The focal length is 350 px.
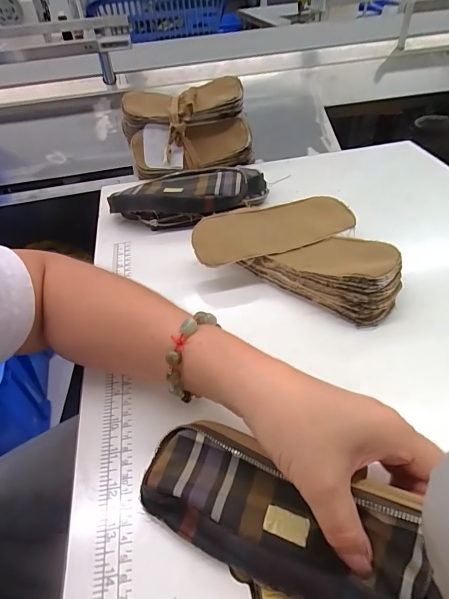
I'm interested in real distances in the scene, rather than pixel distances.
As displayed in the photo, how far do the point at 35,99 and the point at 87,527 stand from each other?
2.914ft

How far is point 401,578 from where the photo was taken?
0.622 feet

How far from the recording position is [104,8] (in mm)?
1045

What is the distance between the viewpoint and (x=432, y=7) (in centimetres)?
87.7

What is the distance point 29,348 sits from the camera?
1.002 ft

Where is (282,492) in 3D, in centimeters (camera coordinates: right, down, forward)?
(3.6, 12.1, 21.6)

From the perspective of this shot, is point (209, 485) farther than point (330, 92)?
No

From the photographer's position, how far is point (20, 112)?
30.75 inches

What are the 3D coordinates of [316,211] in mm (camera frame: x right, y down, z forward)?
(108, -103, 420)

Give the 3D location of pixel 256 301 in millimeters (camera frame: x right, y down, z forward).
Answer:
(34, 2, 375)

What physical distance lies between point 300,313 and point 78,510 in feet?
0.828

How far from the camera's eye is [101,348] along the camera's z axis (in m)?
0.266

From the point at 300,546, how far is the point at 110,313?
0.634ft

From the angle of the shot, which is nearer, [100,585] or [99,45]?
[100,585]

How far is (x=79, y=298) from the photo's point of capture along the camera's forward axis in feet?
0.881

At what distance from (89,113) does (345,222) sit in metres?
0.639

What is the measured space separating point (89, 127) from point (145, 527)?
0.790 metres

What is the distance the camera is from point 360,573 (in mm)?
196

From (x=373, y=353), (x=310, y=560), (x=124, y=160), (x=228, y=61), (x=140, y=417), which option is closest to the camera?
(x=310, y=560)

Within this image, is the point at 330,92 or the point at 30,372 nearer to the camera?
the point at 30,372

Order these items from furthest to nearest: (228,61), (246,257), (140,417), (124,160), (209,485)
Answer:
(228,61)
(124,160)
(246,257)
(140,417)
(209,485)

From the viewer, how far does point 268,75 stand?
2.816ft

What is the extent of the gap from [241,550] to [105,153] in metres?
0.753
